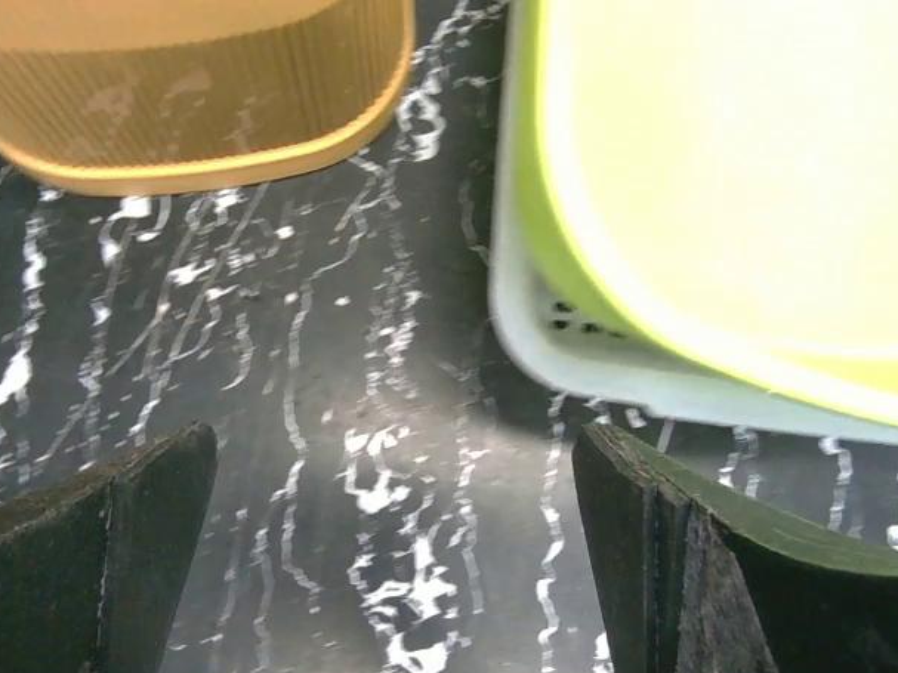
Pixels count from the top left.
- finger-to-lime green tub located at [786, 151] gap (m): 0.24
